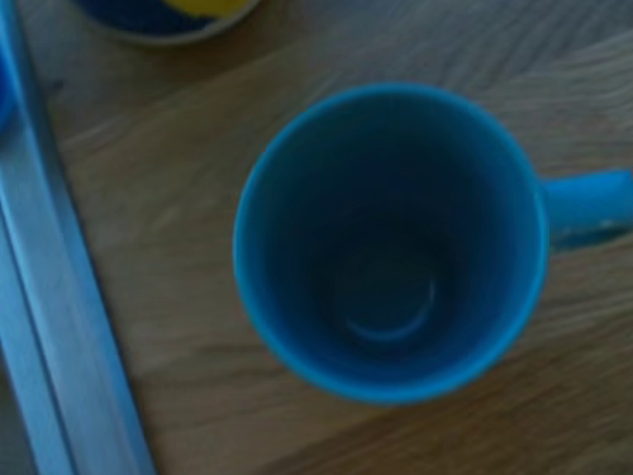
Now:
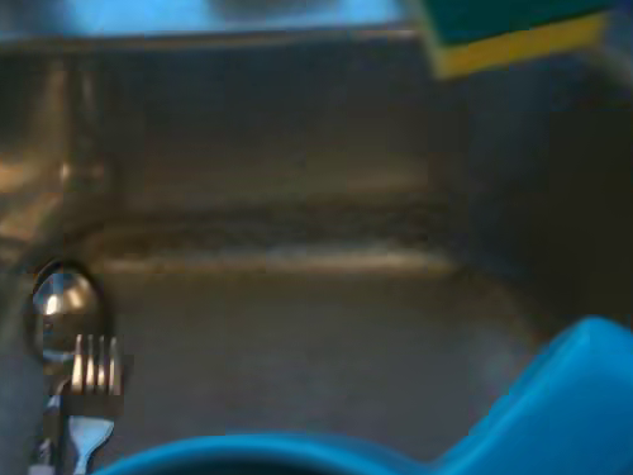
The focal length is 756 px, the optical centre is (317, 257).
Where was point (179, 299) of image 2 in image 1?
out of view
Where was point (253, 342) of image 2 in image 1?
out of view
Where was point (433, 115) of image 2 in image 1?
out of view
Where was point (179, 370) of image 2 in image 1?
out of view
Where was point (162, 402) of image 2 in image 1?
out of view
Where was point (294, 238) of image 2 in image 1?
out of view
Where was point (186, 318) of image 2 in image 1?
out of view
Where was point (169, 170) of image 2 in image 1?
out of view
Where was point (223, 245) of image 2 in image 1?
out of view
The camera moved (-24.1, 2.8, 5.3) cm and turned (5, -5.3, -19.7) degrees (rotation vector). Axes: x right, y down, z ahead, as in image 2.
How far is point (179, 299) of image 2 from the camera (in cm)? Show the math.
Same point in image 1: out of view, so can't triangulate
Depth ≈ 42.3 cm
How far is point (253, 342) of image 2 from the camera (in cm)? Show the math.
Same point in image 1: out of view, so can't triangulate
Depth ≈ 41.4 cm
